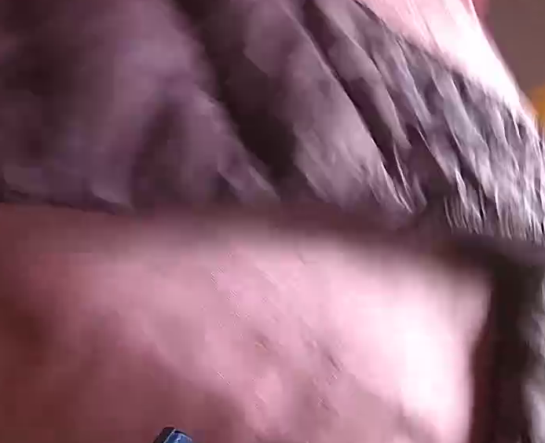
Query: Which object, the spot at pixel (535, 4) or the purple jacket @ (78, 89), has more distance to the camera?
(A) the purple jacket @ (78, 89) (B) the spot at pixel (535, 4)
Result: (B)
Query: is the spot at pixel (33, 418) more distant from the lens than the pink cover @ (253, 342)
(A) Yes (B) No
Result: (B)
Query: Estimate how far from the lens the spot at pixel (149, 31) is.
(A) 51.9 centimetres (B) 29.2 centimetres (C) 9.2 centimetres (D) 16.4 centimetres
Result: (D)
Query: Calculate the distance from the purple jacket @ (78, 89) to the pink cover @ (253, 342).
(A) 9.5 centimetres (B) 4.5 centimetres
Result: (A)
